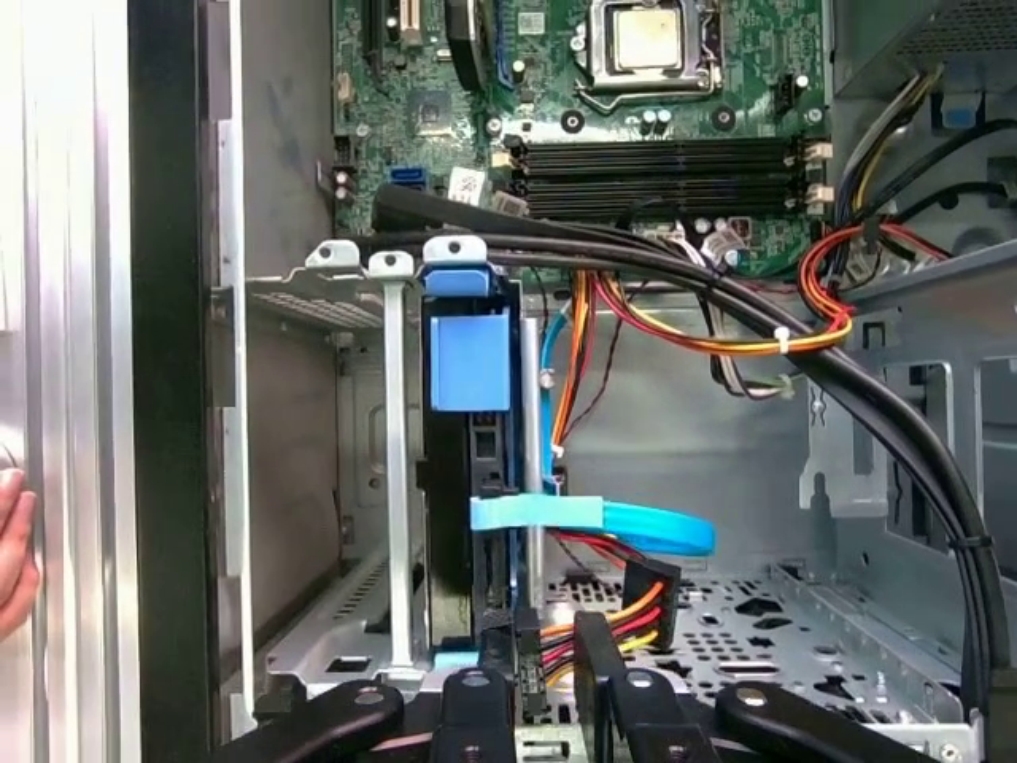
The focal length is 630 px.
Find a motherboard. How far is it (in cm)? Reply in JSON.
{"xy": [665, 118], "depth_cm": 30.3}
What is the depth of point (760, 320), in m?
0.239
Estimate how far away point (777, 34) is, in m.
0.309
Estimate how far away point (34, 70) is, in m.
0.337
